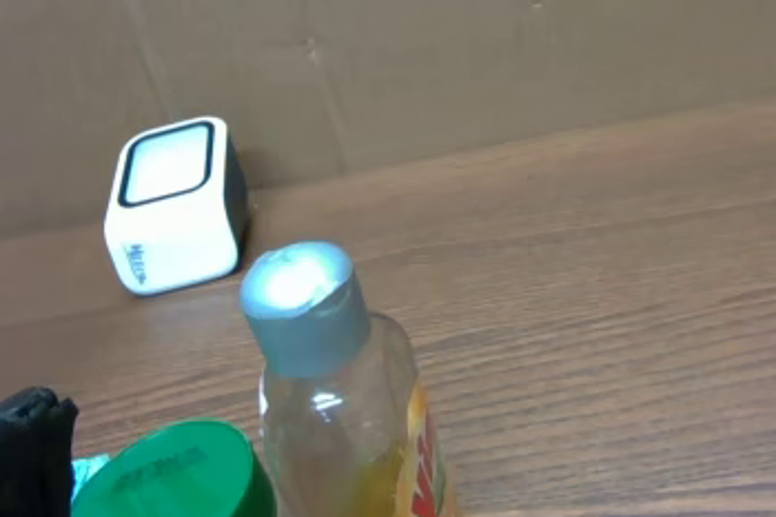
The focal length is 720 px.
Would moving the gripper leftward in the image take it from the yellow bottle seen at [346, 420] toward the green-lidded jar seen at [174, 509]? yes
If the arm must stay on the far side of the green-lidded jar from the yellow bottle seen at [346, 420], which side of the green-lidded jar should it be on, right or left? left
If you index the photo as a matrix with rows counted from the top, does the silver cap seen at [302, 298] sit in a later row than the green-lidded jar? no
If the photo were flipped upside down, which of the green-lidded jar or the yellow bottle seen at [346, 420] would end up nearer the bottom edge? the yellow bottle
